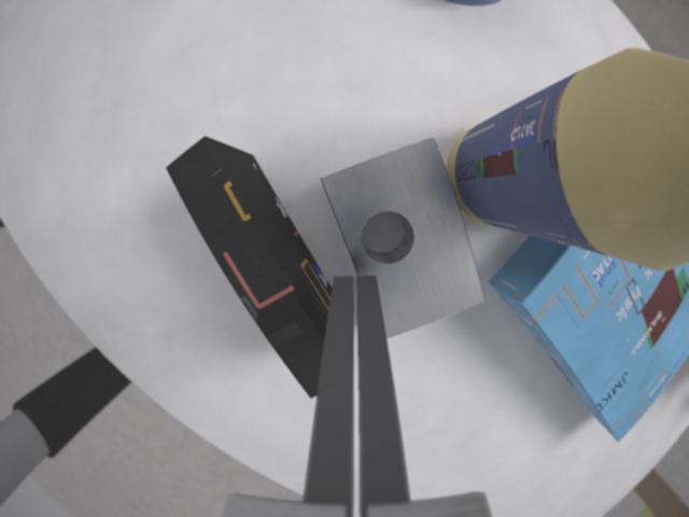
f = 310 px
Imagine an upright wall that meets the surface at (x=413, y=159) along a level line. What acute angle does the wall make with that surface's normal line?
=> 0 degrees.
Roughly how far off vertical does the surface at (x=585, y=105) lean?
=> 0 degrees.
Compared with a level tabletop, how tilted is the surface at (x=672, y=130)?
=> 64 degrees.
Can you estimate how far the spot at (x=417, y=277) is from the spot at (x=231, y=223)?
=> 9 centimeters.
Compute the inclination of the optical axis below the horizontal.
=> 79 degrees.
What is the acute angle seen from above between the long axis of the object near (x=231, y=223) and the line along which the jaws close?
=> 61 degrees.
